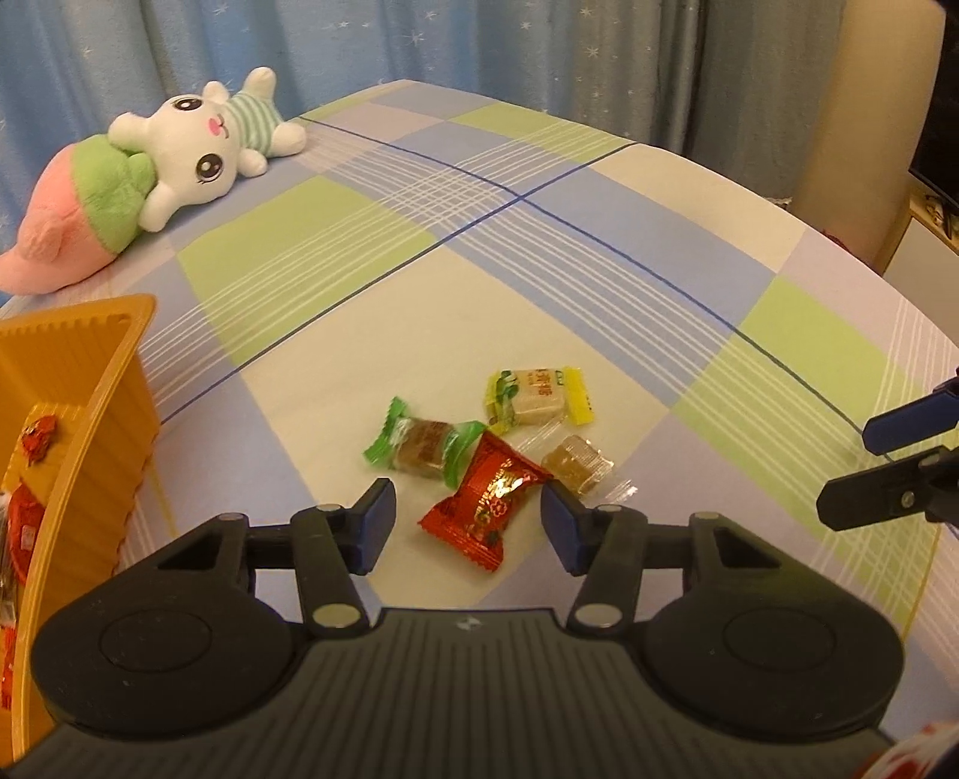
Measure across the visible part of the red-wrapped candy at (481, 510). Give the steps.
Physical size ≈ 4.0 cm
Edges: (457, 548), (519, 454)
Size in the image = sqrt((519 - 457)^2 + (548 - 454)^2) = 113 px
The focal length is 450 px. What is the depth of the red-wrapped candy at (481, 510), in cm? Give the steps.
Distance = focal length * physical size / size in the image = 450 * 4.0 / 113 = 15.9 cm
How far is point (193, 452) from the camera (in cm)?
19.3
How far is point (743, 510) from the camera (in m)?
0.154
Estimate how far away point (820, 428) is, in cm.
17.1
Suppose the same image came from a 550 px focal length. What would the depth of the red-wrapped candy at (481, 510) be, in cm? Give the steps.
Distance = focal length * physical size / size in the image = 550 * 4.0 / 113 = 19.5 cm
